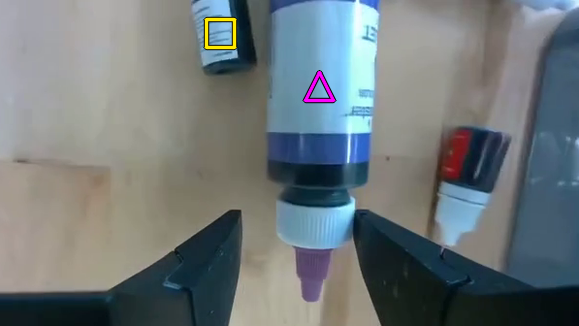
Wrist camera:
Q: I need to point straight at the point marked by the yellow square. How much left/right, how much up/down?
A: Left: 30mm and up: 63mm.
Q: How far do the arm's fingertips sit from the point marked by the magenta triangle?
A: 47mm.
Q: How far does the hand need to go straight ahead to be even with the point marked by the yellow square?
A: 24mm.
